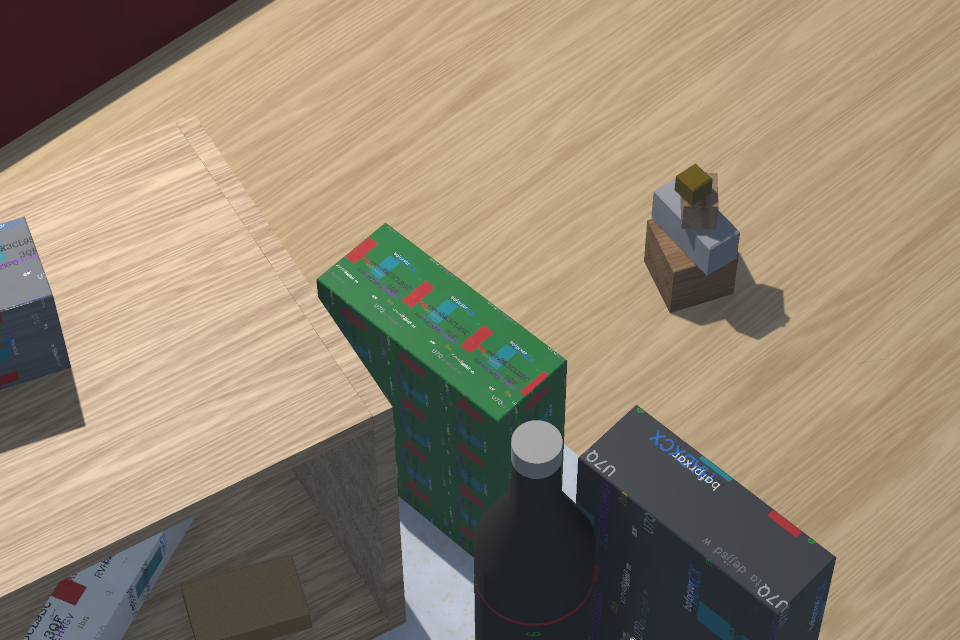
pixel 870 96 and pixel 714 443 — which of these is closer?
pixel 714 443

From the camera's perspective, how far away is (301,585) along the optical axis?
5.567ft

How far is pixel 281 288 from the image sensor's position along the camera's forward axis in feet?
5.008

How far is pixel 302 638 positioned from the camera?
1.673 m

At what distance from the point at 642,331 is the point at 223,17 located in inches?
18.29

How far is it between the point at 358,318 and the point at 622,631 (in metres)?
0.275

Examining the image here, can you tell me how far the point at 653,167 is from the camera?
1930 mm

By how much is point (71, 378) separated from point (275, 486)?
0.946ft

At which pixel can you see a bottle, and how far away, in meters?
(534,550), 1.478 meters

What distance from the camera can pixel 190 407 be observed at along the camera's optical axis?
4.839 ft

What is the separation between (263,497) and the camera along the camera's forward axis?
1.739m

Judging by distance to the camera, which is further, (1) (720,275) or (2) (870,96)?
(2) (870,96)

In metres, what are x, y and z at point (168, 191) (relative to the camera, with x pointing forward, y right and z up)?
(1.572, -0.201, 0.083)

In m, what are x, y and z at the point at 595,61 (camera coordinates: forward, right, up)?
(1.995, 0.095, 0.212)

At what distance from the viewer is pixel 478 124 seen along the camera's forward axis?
195.7cm

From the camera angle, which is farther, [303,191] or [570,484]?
[303,191]

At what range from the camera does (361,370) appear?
148.9cm

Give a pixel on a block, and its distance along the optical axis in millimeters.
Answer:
[693, 184], 1750 millimeters

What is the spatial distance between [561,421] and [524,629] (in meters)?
0.164
